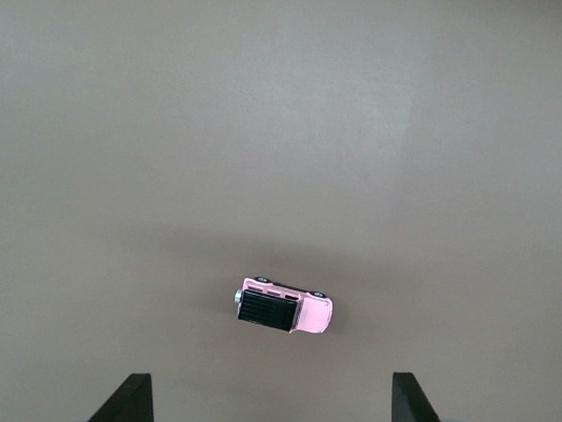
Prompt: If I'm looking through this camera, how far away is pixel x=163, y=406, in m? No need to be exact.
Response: 0.61 m.

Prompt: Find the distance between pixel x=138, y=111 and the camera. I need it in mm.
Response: 562 mm.

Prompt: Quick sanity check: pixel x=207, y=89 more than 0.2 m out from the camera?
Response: Yes.

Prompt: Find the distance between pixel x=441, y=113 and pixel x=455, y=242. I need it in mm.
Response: 174 mm.

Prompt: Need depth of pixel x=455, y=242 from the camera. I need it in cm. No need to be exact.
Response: 55 cm.

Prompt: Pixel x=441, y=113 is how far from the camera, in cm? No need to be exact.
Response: 53 cm.

